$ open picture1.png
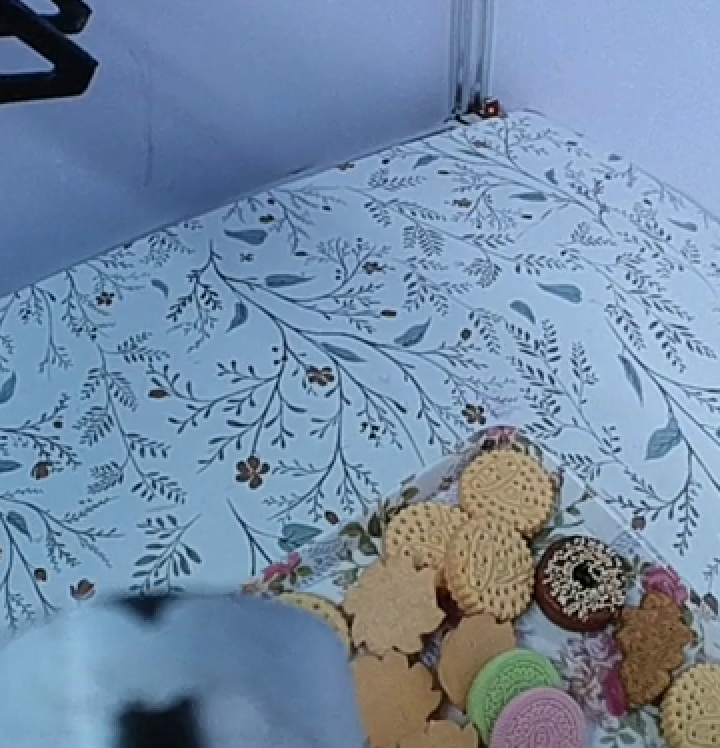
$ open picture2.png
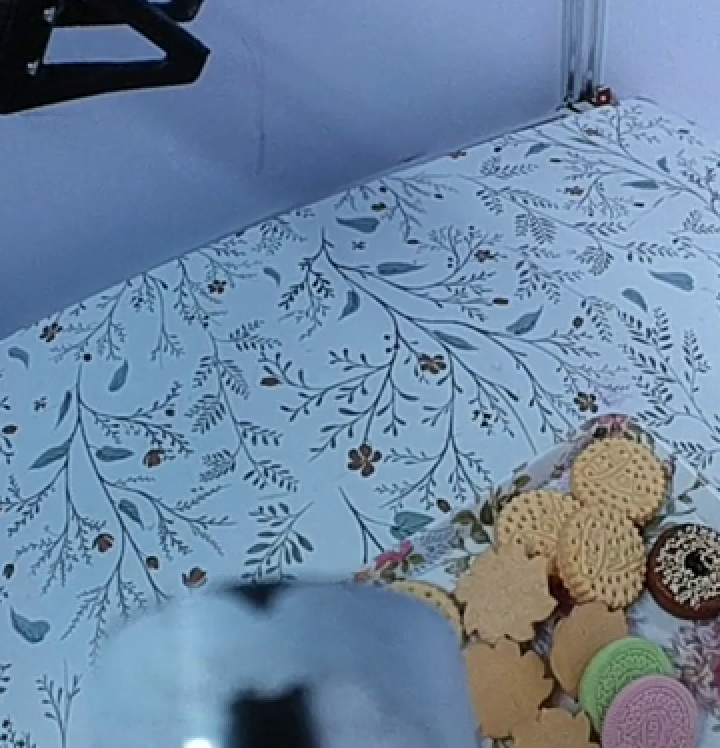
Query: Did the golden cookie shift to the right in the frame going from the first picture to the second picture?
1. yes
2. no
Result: 1
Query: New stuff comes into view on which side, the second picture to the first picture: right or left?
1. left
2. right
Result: 2
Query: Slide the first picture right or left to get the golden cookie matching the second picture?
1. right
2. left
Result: 1
